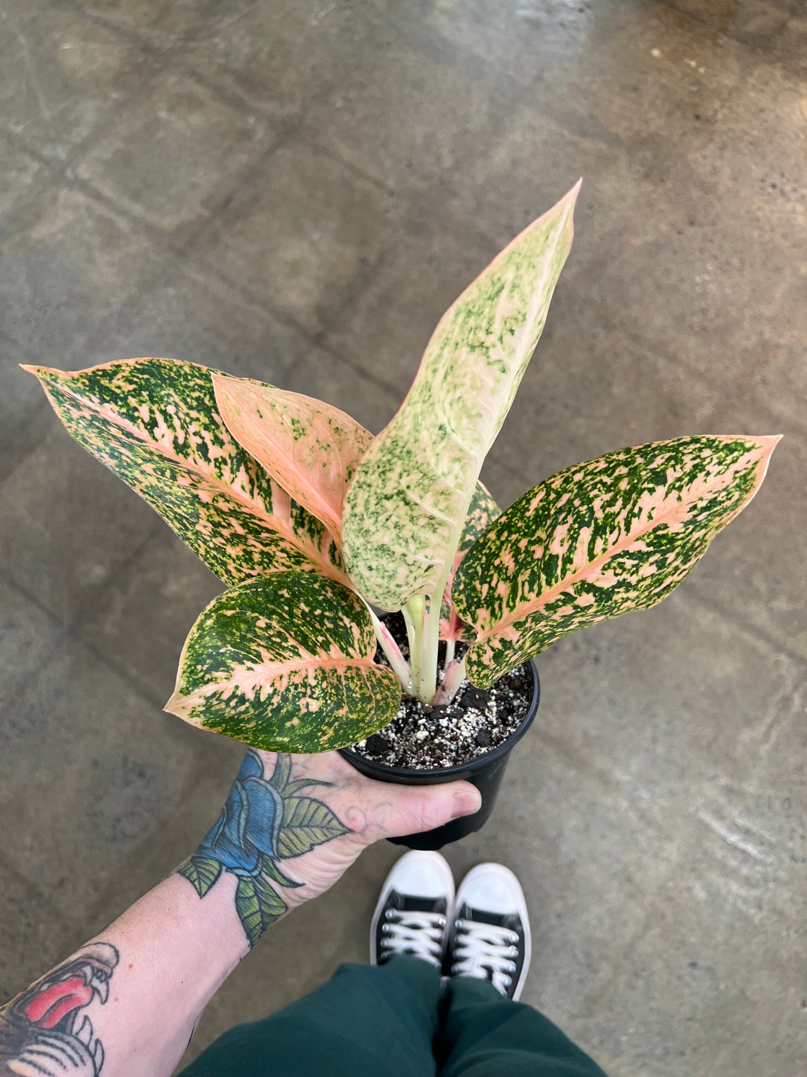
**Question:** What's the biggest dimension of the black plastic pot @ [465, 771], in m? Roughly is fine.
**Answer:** About 0.12 meters, I think.

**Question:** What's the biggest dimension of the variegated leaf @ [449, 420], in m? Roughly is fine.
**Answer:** About 0.18 meters, I think.

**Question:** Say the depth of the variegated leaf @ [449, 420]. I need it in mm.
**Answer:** Estimated at 422 millimeters.

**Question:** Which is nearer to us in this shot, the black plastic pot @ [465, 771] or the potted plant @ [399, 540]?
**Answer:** The potted plant.

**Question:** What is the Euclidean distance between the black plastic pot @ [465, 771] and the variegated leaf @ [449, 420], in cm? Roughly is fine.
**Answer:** Close to 27 centimeters.

